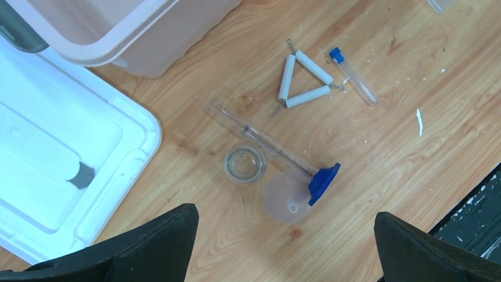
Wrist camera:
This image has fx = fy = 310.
With the gripper as reference, the white lid near (60, 123) sits to the left.
In camera coordinates, the white lid near (60, 123) has a depth of 36.0 centimeters.
